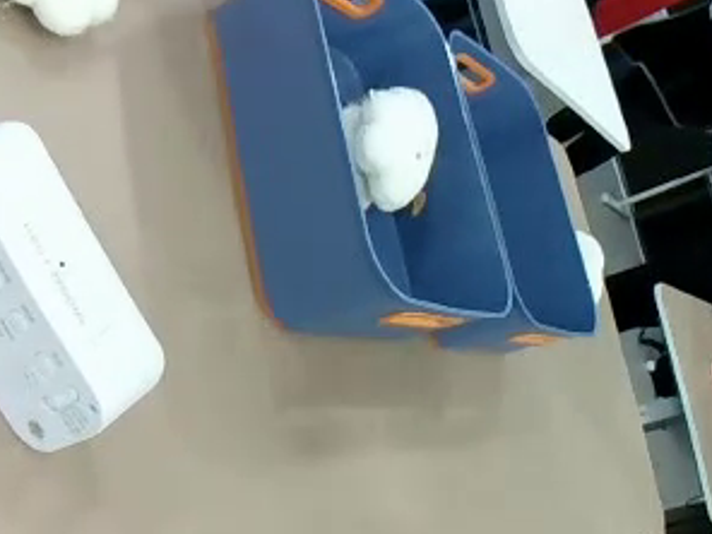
Question: Tell me which of pixel column 167, row 482 and pixel column 294, row 340 is more distant from the lens.
Answer: pixel column 294, row 340

Question: What's the z-distance of pixel column 431, row 453 from the camera, in centimeters? Roughly is fine. Number only.
Answer: 67

Question: Check whether the distance from the camera to pixel column 431, row 292 exceeds 100cm. (Y/N)
Answer: N

Question: Estimate how far from the lens pixel column 109, row 414 is. Report lengths in centimeters. Roughly is fine. Number only.
Answer: 35

Question: If I'm looking through this camera, how far away is pixel column 220, row 61, in centimeters? Roughly is fine. Number only.
Answer: 61

Question: Estimate how far from the lens pixel column 422, row 260 is. Report lengths in centimeters. Roughly is fine. Number only.
Answer: 72

